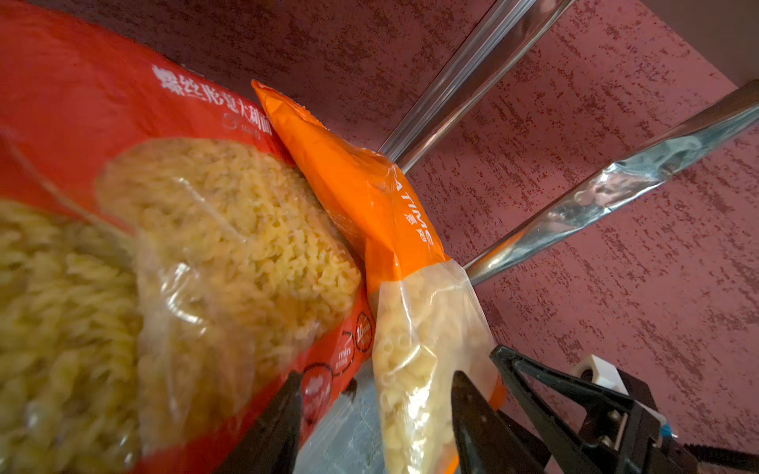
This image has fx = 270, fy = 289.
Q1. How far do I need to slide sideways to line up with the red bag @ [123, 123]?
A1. Just about 3.7 in to the left.

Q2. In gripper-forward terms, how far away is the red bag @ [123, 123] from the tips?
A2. 1.9 in in the pointing direction.

